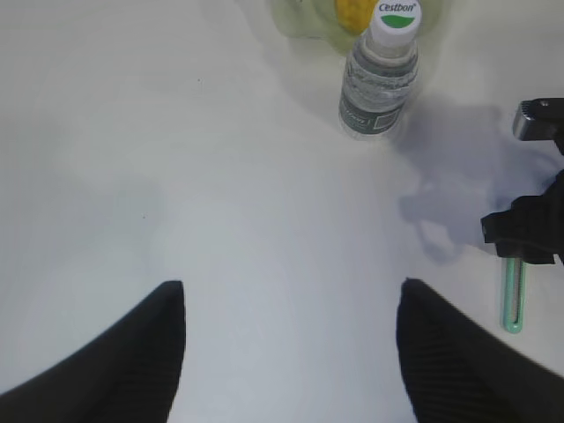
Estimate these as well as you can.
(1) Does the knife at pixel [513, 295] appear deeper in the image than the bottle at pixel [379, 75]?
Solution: Yes.
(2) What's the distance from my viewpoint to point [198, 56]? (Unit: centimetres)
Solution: 49 centimetres.
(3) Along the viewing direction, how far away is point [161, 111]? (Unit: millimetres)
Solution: 484 millimetres.
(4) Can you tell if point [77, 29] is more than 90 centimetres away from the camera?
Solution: No.
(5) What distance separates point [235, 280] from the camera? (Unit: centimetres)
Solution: 44 centimetres.
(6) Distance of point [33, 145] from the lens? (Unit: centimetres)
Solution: 49 centimetres.
